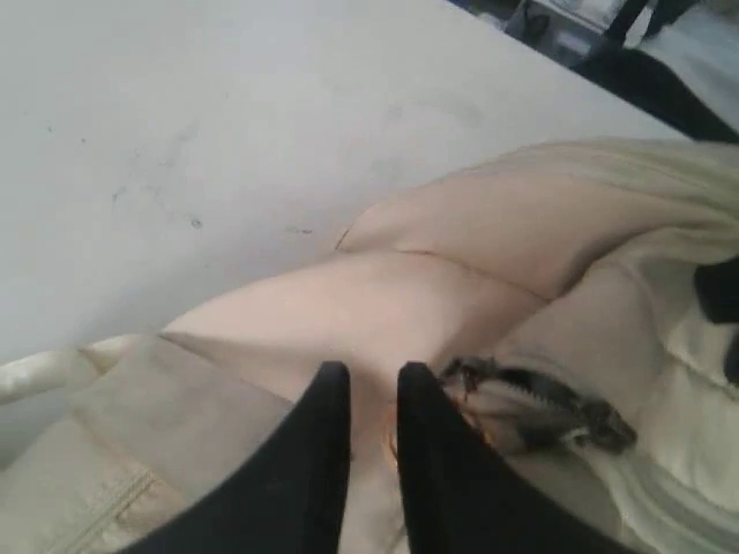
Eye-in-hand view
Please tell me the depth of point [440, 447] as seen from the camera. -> Approximately 8.3 centimetres
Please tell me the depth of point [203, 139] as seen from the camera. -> Approximately 39.6 centimetres
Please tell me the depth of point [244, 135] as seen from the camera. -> Approximately 40.6 centimetres
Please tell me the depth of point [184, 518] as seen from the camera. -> Approximately 6.5 centimetres
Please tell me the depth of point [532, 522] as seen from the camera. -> Approximately 6.5 centimetres
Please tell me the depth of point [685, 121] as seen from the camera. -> Approximately 61.9 centimetres
